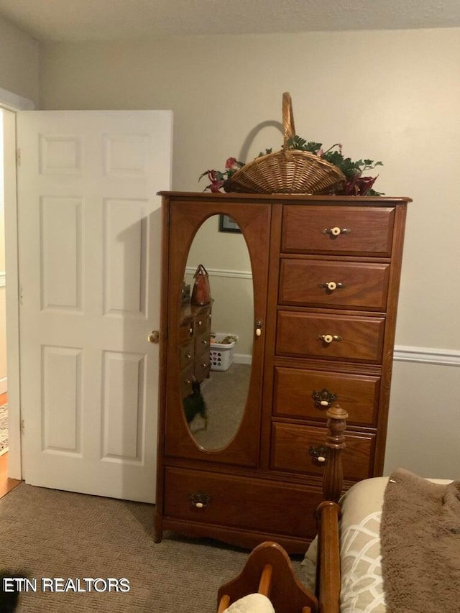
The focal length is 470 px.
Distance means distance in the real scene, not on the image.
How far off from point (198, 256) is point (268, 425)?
77cm

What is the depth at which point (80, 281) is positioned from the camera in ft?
7.92

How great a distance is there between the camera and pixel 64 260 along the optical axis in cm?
242

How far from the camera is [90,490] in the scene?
2.53m

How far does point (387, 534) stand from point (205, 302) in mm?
1236

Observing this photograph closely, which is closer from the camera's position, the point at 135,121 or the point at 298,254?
the point at 298,254

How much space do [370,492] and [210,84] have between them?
6.63 feet

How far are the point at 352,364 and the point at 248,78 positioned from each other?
1.49m

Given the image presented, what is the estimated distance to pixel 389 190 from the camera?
7.49ft

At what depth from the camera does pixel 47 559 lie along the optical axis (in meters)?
2.02

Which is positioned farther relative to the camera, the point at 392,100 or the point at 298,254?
the point at 392,100

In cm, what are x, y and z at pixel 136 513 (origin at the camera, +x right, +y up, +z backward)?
(-47, -105, -239)

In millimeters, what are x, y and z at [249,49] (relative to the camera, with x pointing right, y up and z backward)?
(97, 1260, -2311)

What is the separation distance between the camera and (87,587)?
189 cm

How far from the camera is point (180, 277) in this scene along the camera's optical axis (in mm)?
1996

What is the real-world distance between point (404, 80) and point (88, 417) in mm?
2281

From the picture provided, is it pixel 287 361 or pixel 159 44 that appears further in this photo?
pixel 159 44

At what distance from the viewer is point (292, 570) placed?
102 cm

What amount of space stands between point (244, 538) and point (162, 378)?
0.78 m

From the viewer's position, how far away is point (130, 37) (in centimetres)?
241

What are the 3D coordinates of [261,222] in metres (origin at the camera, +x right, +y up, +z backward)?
(0.13, 0.33, -1.87)
